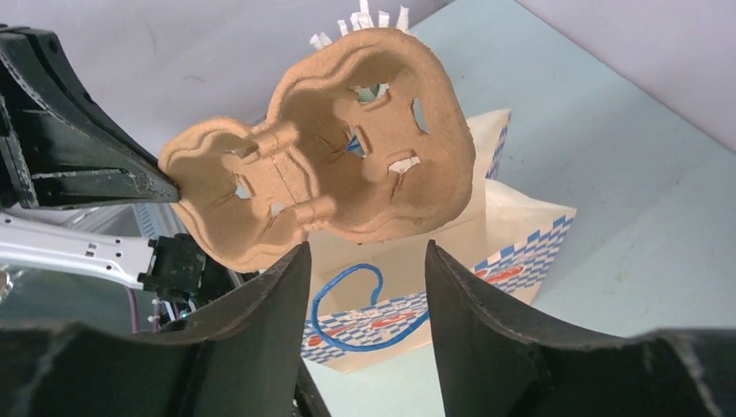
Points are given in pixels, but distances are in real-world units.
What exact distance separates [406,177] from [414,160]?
13 millimetres

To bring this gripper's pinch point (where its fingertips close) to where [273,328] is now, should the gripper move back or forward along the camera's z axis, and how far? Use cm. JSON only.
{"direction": "back", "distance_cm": 6.3}

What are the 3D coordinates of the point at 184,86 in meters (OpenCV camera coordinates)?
(-0.339, -0.222, 0.675)

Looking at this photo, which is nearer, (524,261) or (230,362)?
(230,362)

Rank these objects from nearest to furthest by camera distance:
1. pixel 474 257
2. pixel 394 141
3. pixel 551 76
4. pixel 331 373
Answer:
1. pixel 394 141
2. pixel 474 257
3. pixel 331 373
4. pixel 551 76

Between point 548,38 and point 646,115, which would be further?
point 548,38

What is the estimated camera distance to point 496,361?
64mm

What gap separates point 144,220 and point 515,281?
0.65 metres

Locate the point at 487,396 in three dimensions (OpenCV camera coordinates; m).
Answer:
(0.022, 0.035, 0.070)

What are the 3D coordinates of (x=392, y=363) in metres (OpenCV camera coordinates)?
(0.030, 0.218, 0.526)

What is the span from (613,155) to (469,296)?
61.9 centimetres

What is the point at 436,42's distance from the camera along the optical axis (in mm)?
754

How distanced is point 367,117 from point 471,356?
0.17 meters

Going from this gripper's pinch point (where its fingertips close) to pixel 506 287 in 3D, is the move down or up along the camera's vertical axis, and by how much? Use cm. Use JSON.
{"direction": "down", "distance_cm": 6.5}

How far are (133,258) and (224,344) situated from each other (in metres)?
0.51

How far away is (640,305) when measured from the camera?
496 millimetres

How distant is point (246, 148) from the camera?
24.3cm

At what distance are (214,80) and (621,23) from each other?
70.3 cm

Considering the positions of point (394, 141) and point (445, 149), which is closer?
point (445, 149)

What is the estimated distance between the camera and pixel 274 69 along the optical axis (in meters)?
0.75

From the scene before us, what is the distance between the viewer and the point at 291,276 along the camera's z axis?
11.0 centimetres

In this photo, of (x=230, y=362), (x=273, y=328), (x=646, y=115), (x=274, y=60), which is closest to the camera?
(x=230, y=362)

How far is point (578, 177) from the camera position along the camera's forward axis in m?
0.58

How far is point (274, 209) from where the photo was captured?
0.920ft

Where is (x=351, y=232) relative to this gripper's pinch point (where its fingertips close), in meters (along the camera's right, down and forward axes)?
(-0.010, -0.003, 0.068)

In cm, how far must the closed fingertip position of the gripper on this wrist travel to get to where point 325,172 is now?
8.9

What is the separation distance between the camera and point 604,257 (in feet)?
1.74
